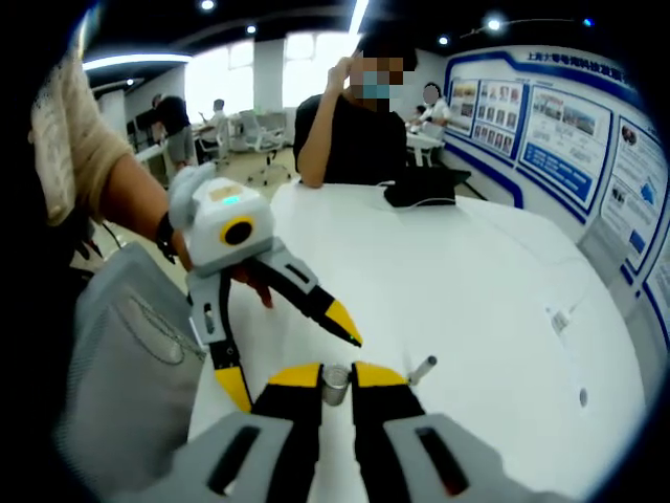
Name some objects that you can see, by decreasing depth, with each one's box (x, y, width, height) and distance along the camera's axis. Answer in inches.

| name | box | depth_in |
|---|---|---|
| white office chair | [197, 118, 32, 47] | 125.3 |
| blue white wall poster | [447, 80, 31, 55] | 104.0 |
| white office chair | [240, 111, 51, 74] | 84.7 |

